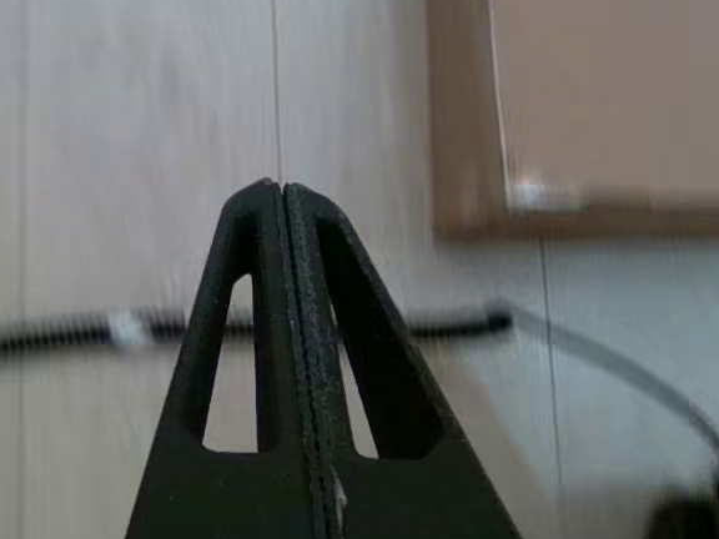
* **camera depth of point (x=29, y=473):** 24.0 in.
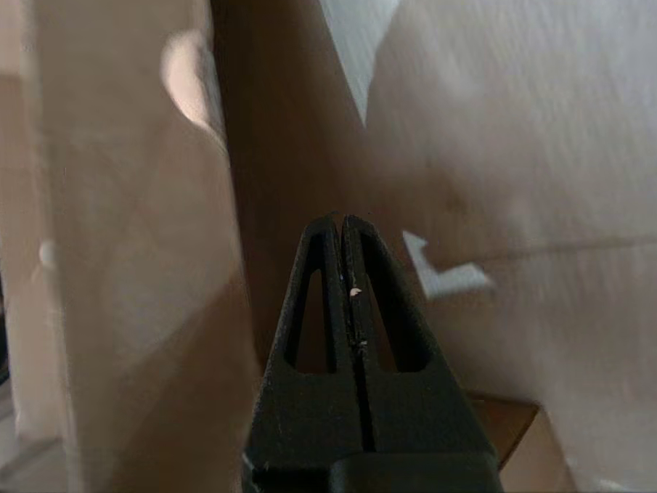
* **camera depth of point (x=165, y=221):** 5.3 in.
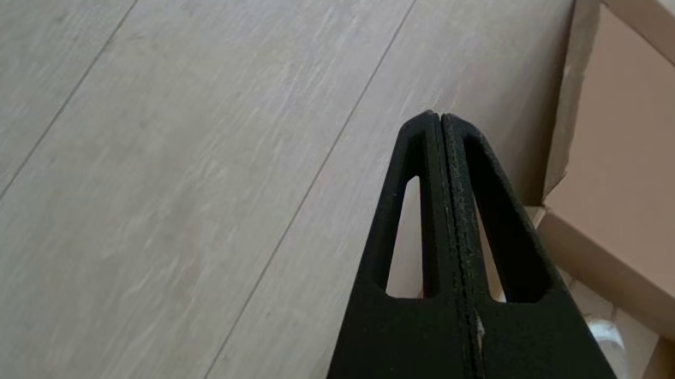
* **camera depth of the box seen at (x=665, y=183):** 17.3 in.
